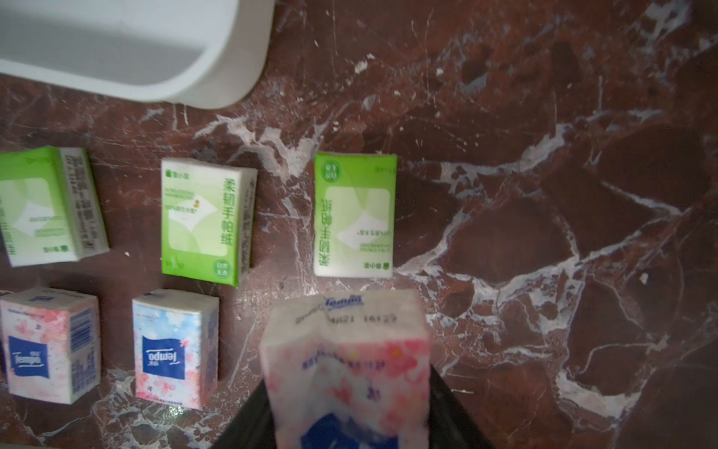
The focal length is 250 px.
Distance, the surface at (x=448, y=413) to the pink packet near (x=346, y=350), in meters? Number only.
0.031
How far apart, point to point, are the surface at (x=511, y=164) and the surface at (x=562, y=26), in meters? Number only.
0.083
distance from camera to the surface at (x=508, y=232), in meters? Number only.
0.181
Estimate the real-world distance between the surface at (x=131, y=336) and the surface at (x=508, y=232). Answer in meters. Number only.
0.311
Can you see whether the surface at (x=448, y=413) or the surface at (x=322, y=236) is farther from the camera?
surface at (x=322, y=236)
